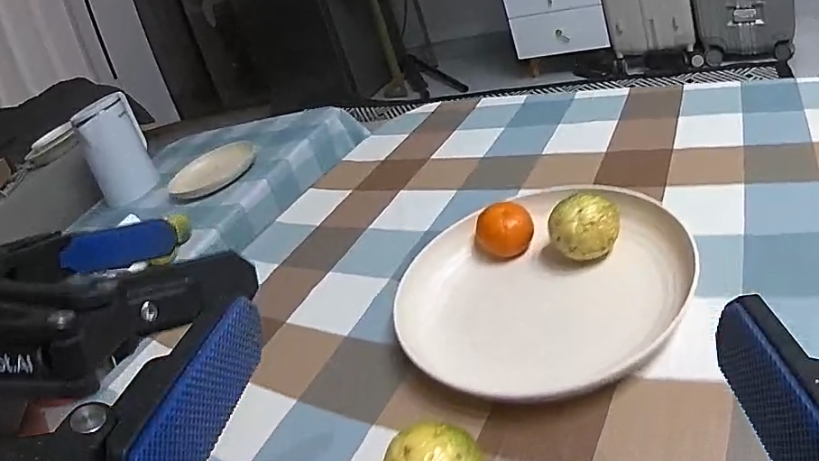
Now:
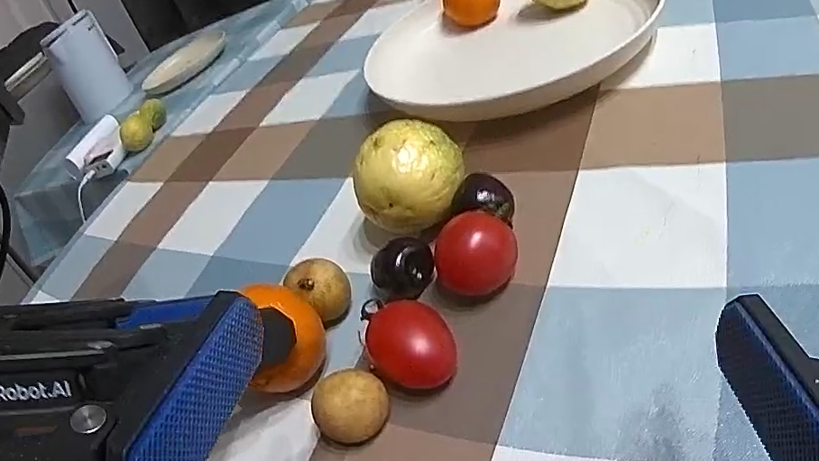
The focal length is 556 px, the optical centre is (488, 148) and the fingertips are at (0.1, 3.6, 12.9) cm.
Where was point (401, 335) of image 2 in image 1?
out of view
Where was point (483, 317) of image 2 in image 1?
out of view
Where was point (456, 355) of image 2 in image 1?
out of view
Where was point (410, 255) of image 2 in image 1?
out of view
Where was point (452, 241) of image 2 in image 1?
out of view
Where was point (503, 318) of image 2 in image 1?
out of view
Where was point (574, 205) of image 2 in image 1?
out of view
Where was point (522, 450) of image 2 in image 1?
out of view
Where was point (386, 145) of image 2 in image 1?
[415, 456]
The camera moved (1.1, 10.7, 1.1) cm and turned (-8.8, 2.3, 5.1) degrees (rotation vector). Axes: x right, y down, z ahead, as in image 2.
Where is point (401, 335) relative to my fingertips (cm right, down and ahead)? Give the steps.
Same point in image 1: out of view, so can't triangulate
Depth: about 17.2 cm
Right of the camera: about -2.8 cm
Down from the camera: about 6.1 cm
From the fingertips = (right, down, depth) - fingertips = (-2.8, 6.1, 17.2) - (0.1, 3.6, 12.9) = (-2.9, 2.5, 4.3) cm
Is that point where the fingertips would close? no
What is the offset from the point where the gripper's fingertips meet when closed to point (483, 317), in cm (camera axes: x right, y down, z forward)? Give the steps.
Same point in image 1: out of view, so can't triangulate
Depth: about 20.0 cm
Right of the camera: about -0.2 cm
Down from the camera: about 6.3 cm
From the fingertips = (right, down, depth) - fingertips = (-0.2, 6.3, 20.0) - (0.1, 3.6, 12.9) = (-0.3, 2.7, 7.1) cm
Is that point where the fingertips would close? no
